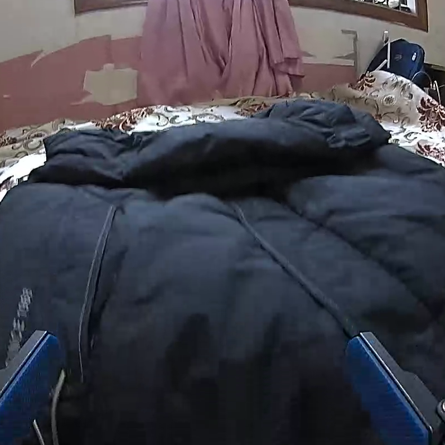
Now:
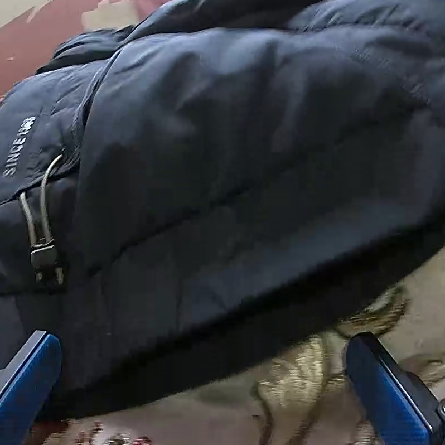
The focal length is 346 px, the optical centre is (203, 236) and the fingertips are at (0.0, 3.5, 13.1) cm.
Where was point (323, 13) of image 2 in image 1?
[324, 199]
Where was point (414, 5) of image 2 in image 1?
[412, 244]
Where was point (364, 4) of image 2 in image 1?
[366, 220]
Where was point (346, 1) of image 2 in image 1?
[348, 194]
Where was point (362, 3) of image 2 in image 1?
[364, 216]
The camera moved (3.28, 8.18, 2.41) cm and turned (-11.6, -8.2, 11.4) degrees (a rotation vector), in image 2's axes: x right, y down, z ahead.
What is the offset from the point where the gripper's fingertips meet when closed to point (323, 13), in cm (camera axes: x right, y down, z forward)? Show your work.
Match in image 1: (324, 199)
Lens distortion: too large to triangulate
Depth: about 23.5 cm
Right of the camera: about 10.2 cm
Down from the camera: about -19.0 cm
From the fingertips = (right, down, depth) - fingertips = (10.2, -19.0, 23.5) - (0.0, 3.5, 13.1) = (10.2, -22.5, 10.4) cm
Would closing now pinch that exact spot? no
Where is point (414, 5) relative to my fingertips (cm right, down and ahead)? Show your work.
Match in image 1: (412, 244)
Lens distortion: too large to triangulate
Depth: about 14.7 cm
Right of the camera: about 13.1 cm
Down from the camera: about -14.4 cm
From the fingertips = (right, down, depth) - fingertips = (13.1, -14.4, 14.7) - (0.0, 3.5, 13.1) = (13.1, -17.9, 1.6) cm
Would closing now pinch that exact spot? no
